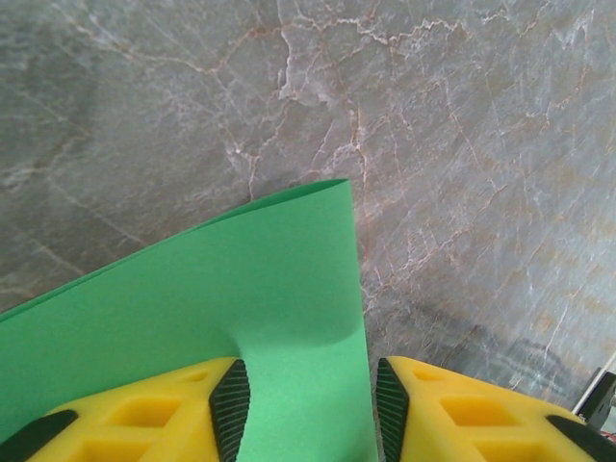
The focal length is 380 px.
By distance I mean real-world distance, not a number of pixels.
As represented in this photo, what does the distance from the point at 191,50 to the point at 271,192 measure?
32 mm

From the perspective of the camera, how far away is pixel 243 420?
0.090 metres

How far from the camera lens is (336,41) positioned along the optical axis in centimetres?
8.4

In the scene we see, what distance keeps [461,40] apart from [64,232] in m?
0.113

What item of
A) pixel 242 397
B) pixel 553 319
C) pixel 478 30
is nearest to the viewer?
pixel 242 397

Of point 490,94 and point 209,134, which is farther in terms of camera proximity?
point 490,94

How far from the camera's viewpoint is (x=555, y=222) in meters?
0.196

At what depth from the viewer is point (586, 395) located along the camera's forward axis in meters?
0.377

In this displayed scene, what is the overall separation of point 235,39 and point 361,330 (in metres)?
0.087

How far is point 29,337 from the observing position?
6.2cm

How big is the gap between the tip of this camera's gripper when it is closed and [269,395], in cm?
1.5

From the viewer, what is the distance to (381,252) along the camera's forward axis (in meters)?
0.114

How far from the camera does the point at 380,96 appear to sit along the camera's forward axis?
9.7 cm

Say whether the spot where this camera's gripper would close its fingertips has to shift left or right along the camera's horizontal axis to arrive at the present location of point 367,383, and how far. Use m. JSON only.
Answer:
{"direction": "right", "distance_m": 0.020}

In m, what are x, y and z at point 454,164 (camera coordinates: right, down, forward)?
(0.050, -0.022, 0.125)

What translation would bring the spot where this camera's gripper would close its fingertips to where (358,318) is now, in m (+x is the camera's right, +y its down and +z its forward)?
(0.016, -0.009, 0.021)

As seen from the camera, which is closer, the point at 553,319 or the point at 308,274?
the point at 308,274

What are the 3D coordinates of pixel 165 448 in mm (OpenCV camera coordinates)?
(-20, 31, 54)

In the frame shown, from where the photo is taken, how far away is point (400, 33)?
95 millimetres

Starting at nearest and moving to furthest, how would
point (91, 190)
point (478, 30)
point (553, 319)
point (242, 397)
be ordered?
point (91, 190)
point (242, 397)
point (478, 30)
point (553, 319)

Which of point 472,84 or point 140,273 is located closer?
point 140,273

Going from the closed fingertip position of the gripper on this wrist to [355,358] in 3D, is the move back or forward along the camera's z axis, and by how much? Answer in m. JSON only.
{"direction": "forward", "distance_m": 0.026}

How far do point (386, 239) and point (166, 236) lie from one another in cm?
6.5

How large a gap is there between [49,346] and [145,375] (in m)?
0.019

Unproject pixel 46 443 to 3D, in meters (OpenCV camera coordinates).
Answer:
(-0.038, 0.031, 0.055)

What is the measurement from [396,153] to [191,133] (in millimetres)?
59

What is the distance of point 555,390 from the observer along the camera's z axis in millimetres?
294
